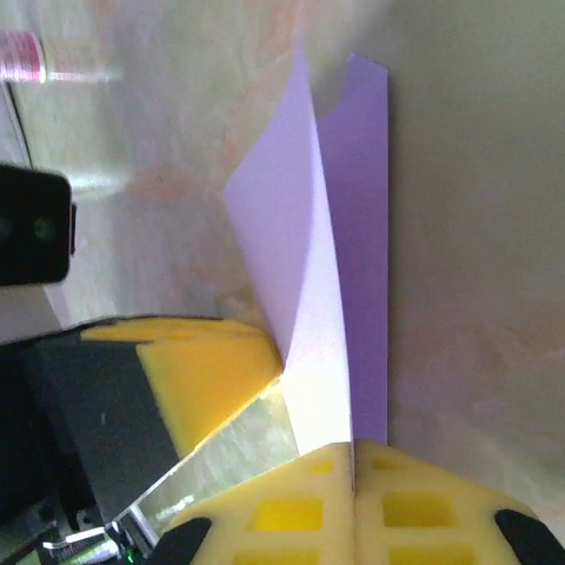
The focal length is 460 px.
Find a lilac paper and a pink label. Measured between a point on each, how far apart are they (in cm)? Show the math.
Lilac paper: at (352, 132), depth ≈ 10.6 cm
Pink label: at (14, 52), depth ≈ 29.1 cm
Difference in the image plane ≈ 24.1 cm
Depth difference = 29.1 - 10.6 = 18.5 cm
Straight-line distance = √(difference in the image plane² + depth difference²) = √(24.1² + 18.5²) = 30.4 cm
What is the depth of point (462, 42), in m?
0.082
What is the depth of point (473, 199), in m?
0.089
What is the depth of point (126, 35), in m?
0.193
